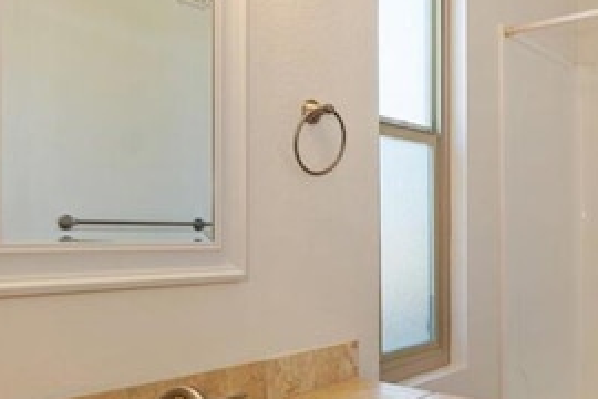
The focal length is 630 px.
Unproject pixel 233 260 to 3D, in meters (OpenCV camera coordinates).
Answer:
(-0.13, 0.13, 1.40)

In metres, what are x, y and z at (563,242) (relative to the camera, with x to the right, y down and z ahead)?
(1.22, 0.20, 2.72)

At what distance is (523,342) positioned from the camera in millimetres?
2403

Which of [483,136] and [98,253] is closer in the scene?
[98,253]

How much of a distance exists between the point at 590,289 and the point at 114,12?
2442mm

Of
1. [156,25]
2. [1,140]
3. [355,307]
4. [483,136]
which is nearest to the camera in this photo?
[1,140]

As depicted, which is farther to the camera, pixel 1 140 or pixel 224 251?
pixel 224 251

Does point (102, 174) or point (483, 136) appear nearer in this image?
point (102, 174)

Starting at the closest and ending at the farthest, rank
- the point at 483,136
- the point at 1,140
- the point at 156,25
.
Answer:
the point at 1,140 → the point at 156,25 → the point at 483,136

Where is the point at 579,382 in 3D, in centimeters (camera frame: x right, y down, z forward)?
(133, 87, 277)

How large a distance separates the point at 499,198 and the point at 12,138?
170 centimetres

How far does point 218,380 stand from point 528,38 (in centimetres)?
190

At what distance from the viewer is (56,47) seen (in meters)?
1.18

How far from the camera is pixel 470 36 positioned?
2.19 m

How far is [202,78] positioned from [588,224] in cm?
217

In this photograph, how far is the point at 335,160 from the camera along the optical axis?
5.36 feet

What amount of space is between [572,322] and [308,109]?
1.91 meters

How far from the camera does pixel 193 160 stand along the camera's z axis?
1355 millimetres

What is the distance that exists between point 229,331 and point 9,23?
2.28ft

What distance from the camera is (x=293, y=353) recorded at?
1.50m

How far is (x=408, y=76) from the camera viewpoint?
82.7 inches

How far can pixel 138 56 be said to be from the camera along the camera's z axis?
4.20 ft

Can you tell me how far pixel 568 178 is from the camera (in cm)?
278
